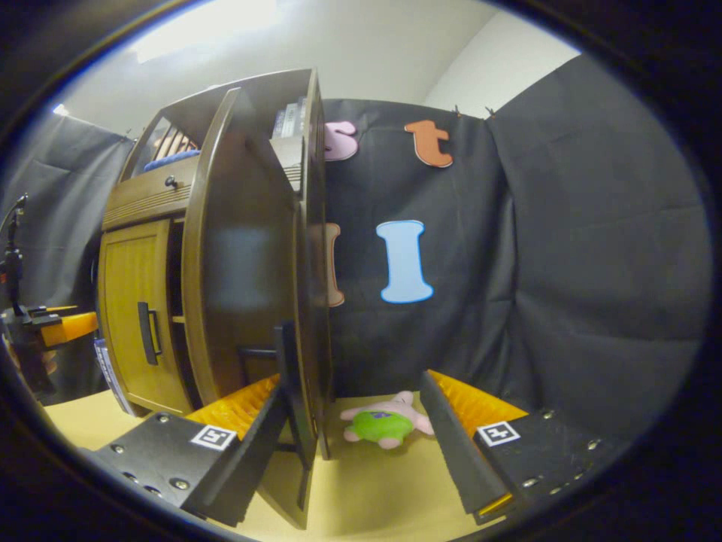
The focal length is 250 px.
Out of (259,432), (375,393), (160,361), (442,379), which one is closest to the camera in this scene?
(259,432)

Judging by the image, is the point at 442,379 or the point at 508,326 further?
the point at 508,326

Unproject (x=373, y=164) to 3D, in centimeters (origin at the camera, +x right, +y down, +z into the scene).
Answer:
(4.8, -44.5, 81.2)

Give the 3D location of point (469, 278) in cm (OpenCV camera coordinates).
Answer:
(37.2, 2.6, 76.8)

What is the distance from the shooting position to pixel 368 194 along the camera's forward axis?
794mm

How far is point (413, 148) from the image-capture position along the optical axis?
832 millimetres

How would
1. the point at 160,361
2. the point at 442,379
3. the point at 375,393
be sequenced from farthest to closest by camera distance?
the point at 375,393 → the point at 160,361 → the point at 442,379

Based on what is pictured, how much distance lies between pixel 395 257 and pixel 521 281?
48.2 cm

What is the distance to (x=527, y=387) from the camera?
0.636m

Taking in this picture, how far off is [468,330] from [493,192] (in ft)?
1.988

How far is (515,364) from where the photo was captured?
2.345ft

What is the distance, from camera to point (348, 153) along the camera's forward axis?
808mm

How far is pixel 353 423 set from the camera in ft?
1.486

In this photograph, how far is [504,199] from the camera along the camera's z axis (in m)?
0.809

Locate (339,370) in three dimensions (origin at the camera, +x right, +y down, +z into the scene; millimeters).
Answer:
(-67, 360, 709)

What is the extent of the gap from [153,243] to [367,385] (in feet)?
2.466

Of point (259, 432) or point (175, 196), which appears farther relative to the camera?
point (175, 196)

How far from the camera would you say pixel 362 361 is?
0.718m

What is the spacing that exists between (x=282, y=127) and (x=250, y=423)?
2.274 feet

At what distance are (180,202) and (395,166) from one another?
724mm

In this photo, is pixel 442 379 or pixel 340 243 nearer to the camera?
pixel 442 379

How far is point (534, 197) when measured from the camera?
689 mm

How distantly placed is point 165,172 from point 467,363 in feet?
3.583
